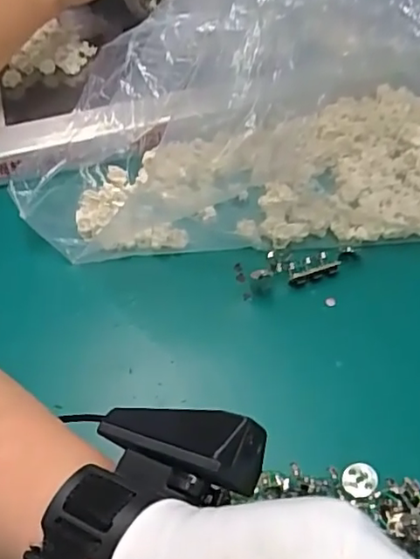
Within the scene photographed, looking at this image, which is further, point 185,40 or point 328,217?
point 185,40

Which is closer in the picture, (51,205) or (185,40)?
(51,205)

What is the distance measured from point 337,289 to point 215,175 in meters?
0.133

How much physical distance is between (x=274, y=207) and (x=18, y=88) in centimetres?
28.6

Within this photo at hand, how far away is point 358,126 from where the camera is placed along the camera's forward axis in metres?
0.469

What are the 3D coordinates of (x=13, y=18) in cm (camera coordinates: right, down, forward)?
(-15.7, -20.0, 49.7)

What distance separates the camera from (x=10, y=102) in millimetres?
570

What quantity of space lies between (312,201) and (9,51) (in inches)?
10.81

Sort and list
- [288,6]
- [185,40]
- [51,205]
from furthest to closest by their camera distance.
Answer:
[185,40] → [51,205] → [288,6]

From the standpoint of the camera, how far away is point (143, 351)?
1.399ft

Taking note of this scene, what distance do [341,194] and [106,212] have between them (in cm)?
16.0

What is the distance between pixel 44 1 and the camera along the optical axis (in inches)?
20.33

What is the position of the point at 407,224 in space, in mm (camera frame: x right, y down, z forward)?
(124, -31, 401)

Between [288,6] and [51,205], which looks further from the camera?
[51,205]

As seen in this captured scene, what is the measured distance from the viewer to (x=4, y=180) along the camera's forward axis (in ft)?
1.496

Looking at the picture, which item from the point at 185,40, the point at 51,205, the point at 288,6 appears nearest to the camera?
the point at 288,6

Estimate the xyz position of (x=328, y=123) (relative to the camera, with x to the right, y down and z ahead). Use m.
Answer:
(0.084, -0.109, 0.466)

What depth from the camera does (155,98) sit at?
1.478 ft

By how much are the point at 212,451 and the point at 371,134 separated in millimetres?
319

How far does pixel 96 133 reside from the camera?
453mm

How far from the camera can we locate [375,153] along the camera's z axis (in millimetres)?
457

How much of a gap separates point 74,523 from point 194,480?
0.161 feet

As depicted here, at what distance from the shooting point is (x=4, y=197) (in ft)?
1.528
